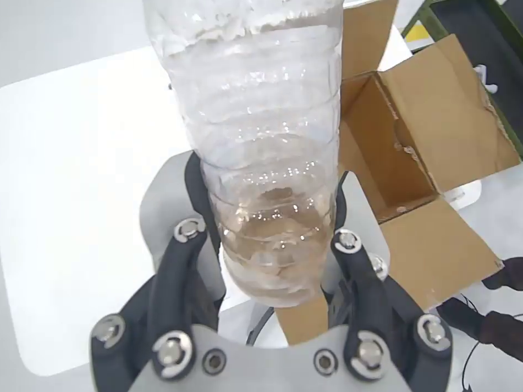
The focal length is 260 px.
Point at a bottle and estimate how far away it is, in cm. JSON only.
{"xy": [227, 38], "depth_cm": 7.7}
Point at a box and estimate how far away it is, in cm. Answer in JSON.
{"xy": [420, 128], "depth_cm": 42.3}
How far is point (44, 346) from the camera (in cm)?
42.7
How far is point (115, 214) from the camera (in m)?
0.499
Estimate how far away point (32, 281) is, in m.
0.452
